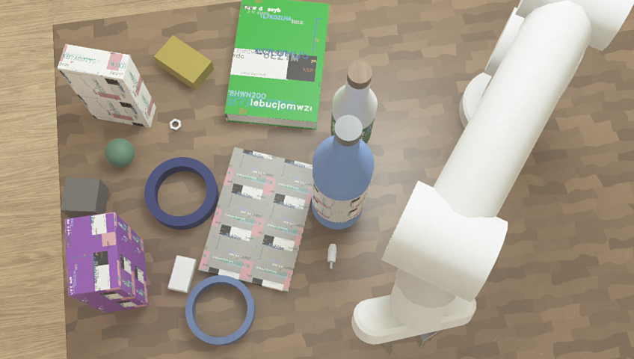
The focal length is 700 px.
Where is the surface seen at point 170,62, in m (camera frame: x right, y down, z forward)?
(-0.224, -0.179, 1.080)

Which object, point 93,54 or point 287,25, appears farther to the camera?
point 287,25

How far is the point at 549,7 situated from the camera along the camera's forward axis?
717mm

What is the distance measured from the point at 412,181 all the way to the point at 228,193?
0.27 meters

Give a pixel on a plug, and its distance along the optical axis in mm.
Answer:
(331,255), 1006 mm

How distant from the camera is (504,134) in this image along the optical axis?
2.295 ft

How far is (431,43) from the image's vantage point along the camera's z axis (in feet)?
3.69

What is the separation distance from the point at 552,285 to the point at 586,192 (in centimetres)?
15.4

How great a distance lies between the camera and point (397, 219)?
40.77 inches

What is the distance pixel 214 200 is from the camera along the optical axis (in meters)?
1.02

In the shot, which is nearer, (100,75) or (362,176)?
(362,176)

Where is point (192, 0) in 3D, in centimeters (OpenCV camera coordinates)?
(-38.6, -55.6, 218.6)

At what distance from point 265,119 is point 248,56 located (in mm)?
103

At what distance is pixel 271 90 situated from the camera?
1.06m

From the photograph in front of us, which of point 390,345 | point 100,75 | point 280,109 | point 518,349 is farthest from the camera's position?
point 280,109

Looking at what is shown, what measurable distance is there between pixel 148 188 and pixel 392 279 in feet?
1.23

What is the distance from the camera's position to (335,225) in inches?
39.73

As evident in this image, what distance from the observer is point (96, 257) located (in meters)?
0.85
